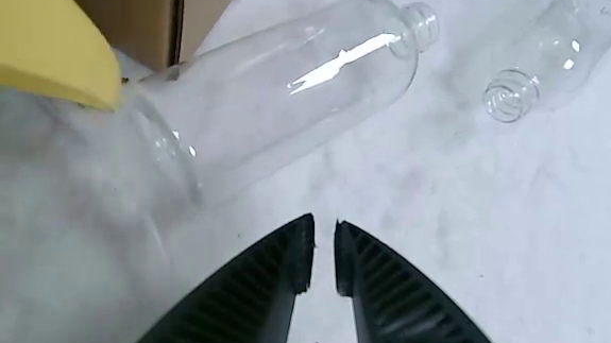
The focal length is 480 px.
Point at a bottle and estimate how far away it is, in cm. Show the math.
Location: (544, 65)
Endpoints: (543, 10), (596, 64)
Apparent span = sqrt((596 - 543)**2 + (64 - 10)**2) = 76 px
Actual span ~ 3.6 cm
Distance = focal length * actual span / apparent span = 480 * 3.6 / 76 = 22.7 cm
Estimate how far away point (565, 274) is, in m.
0.21
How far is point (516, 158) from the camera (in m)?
0.22
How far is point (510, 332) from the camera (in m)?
0.19
